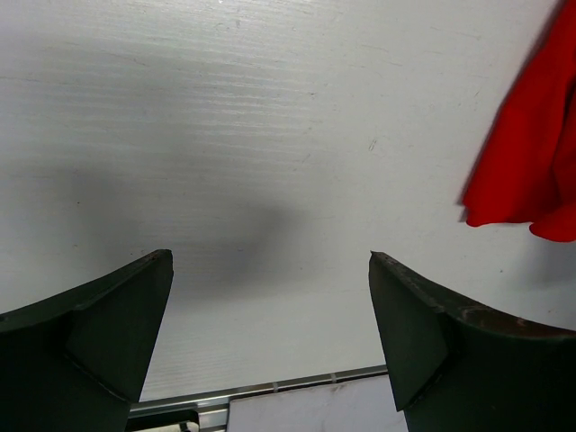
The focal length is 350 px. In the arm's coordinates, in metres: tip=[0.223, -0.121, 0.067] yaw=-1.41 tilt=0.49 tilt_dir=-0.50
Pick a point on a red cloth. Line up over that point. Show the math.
Red cloth: at (523, 182)
Going straight down, the gripper lands at: (240, 201)
Error right in the image ≈ 0.195 m
Error up in the image ≈ -0.009 m, ignoring height (the point only appears above the landing spot because of the viewpoint)
Image right, in the arm's axes = (cos(yaw), sin(yaw)) = (cos(-1.41), sin(-1.41)) = (0.160, -0.987)
Image up, in the arm's axes = (-sin(yaw), cos(yaw)) = (0.987, 0.160)
Move = error right * image right + error up * image up = 0.195 * (0.160, -0.987) + (-0.009) * (0.987, 0.160) = (0.022, -0.194) m
Goal = tip + move = (0.223, -0.121) + (0.022, -0.194) = (0.245, -0.315) m
Distance to move = sqrt(0.022^2 + (-0.194)^2) = 0.195 m
Already lined up (within 0.02 m)? 0.195 >= 0.02, so no
